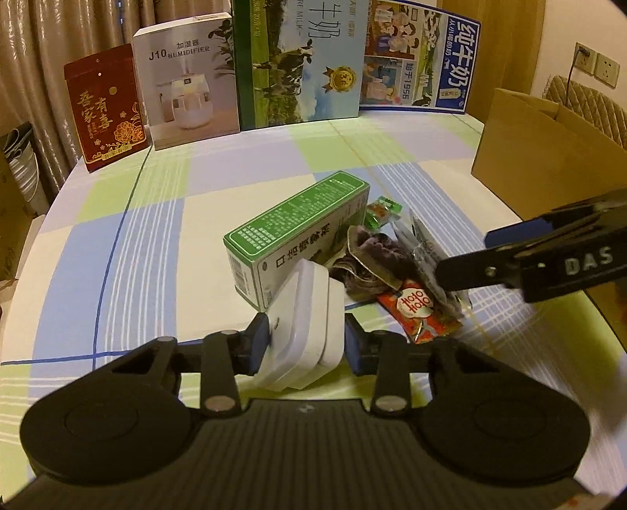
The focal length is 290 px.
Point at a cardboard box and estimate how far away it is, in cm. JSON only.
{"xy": [308, 225], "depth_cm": 18.8}
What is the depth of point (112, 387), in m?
0.056
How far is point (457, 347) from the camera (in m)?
0.082
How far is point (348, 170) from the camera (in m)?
0.341
